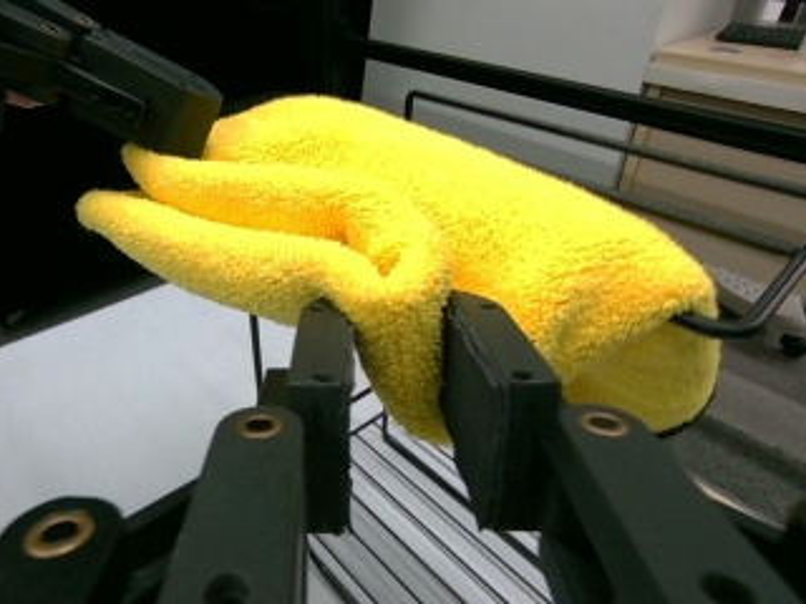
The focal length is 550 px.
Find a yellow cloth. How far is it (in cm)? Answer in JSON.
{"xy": [336, 205], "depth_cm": 12.8}
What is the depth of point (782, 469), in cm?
115.9
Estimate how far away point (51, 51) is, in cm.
15.1
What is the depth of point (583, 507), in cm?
6.0
